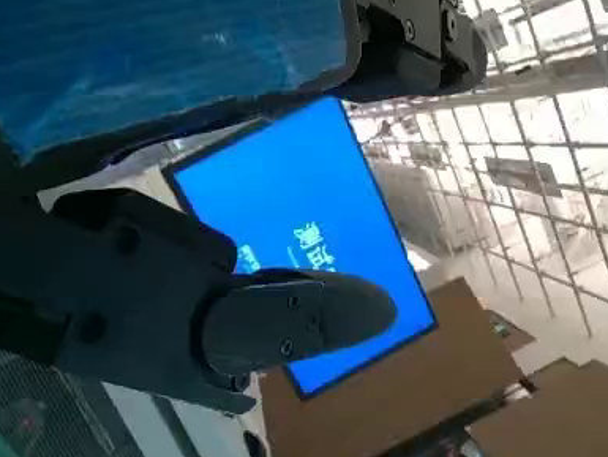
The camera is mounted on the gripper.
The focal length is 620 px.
### Please report the distance between the lens and the spot at pixel (401,427).
11.7 ft

### Depth to the spot at pixel (267,454), please.
4.4 ft

### Judge whether the spot at pixel (506,377) lies more than 25 ft away from the camera. (yes/no)
no

### What's the depth to the spot at pixel (390,154)?
18.9 ft

### Please tell me the depth of the spot at pixel (278,242) as seen from the camera.
3.9 ft

### Judge whether the spot at pixel (242,160) lies more than 2 ft away from the camera. (yes/no)
yes

### Looking at this photo, what's the depth of the spot at pixel (551,305)?
15.8 ft

